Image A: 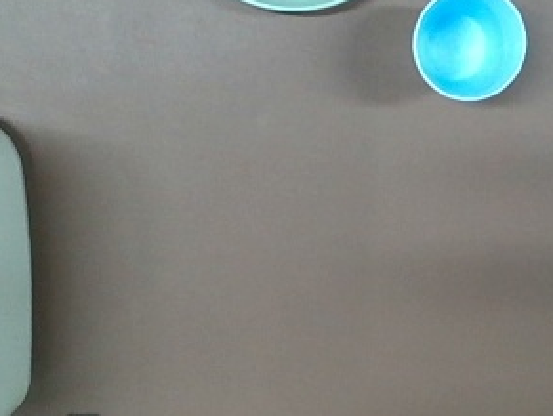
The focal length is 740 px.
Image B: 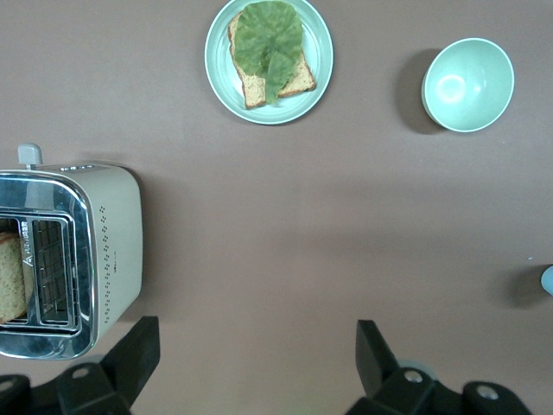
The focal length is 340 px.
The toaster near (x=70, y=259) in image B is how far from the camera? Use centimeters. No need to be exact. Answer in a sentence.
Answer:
Looking through the camera, the toaster near (x=70, y=259) in image B is about 41 centimeters away.
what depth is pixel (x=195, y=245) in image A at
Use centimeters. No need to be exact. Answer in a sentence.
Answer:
The distance between the lens and pixel (x=195, y=245) in image A is 61 centimeters.
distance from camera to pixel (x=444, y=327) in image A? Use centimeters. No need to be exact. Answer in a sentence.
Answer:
Pixel (x=444, y=327) in image A has a depth from the camera of 60 centimeters.
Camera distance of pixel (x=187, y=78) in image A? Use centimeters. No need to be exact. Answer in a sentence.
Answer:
Pixel (x=187, y=78) in image A appears at a camera distance of 59 centimeters.
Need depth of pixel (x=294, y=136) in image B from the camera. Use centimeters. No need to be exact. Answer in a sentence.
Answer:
From where the picture was taken, pixel (x=294, y=136) in image B is about 56 centimeters away.
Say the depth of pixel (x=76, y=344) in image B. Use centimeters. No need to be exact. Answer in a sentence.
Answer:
The distance from the camera to pixel (x=76, y=344) in image B is 44 centimeters.
